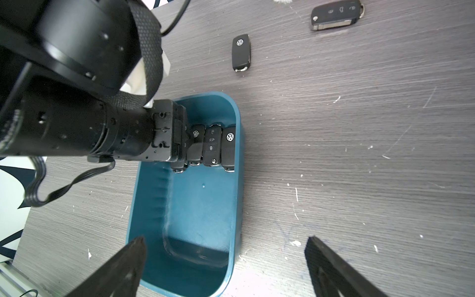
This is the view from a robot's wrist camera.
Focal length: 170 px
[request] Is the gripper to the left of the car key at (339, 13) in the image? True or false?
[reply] true
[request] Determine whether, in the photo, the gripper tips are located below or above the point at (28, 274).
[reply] In the photo, the gripper tips are above the point at (28, 274).
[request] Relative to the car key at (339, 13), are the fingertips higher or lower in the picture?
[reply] In the picture, the fingertips appear lower than the car key at (339, 13).
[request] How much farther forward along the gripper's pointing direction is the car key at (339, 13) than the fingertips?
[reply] The car key at (339, 13) is 9.7 inches ahead.
